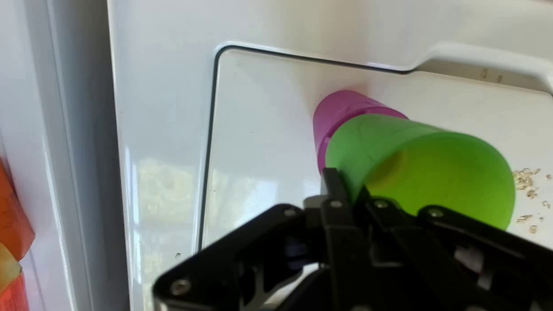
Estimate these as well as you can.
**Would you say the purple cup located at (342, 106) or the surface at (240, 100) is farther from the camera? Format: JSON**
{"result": "surface at (240, 100)"}

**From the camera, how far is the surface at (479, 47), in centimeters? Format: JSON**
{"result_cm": 29.5}

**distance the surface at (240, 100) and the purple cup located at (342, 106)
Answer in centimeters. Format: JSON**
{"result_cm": 10.1}

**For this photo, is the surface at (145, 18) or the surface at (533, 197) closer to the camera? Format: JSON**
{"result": "surface at (145, 18)"}

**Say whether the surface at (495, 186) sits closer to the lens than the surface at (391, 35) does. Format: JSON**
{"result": true}

